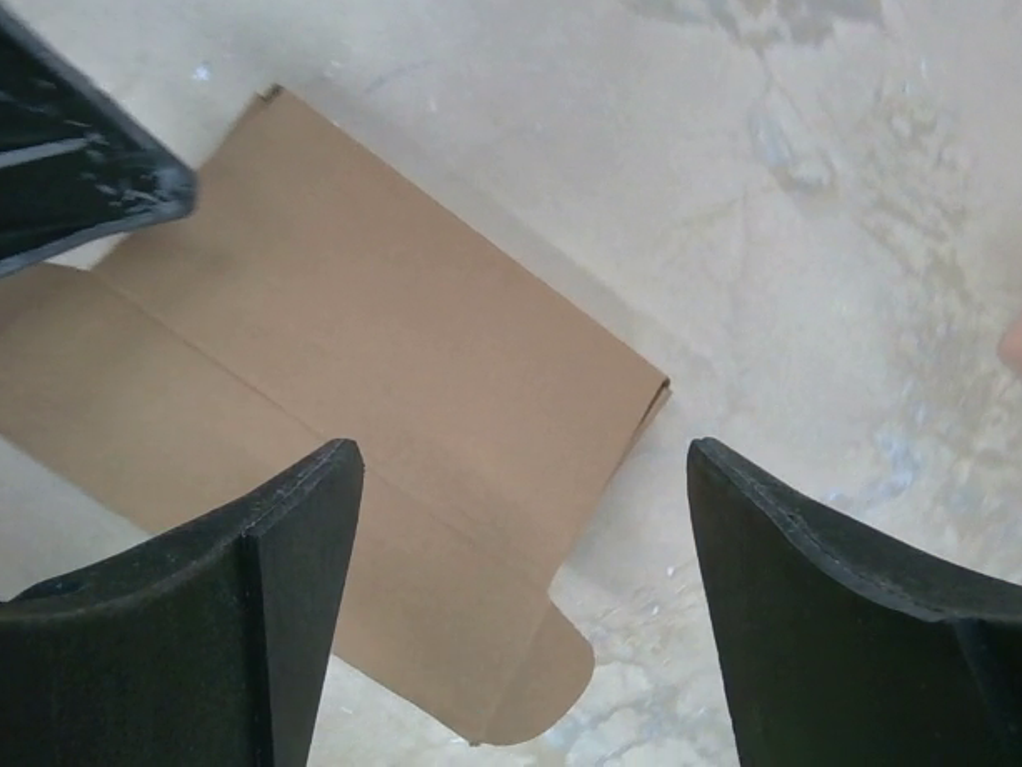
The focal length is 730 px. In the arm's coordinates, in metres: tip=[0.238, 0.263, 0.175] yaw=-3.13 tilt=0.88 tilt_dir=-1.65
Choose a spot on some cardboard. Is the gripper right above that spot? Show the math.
Cardboard: pixel (312, 315)
Spot straight below the gripper: (494, 419)
Offset right in the image ≈ -0.058 m
Offset up in the image ≈ 0.034 m
Image right, in the arm's axes = (cos(yaw), sin(yaw)) = (cos(-3.13), sin(-3.13)) = (-1.000, -0.012)
Image up, in the arm's axes = (-sin(yaw), cos(yaw)) = (0.012, -1.000)
Move = offset right × image right + offset up × image up = -0.058 × (-1.000, -0.012) + 0.034 × (0.012, -1.000) = (0.058, -0.033) m
New position = tip + move = (0.238, 0.263) + (0.058, -0.033) = (0.296, 0.230) m
Distance to move = √(0.058² + (-0.033)²) = 0.067 m
Lined up (within 0.02 m)? 0.067 ≥ 0.02, so no
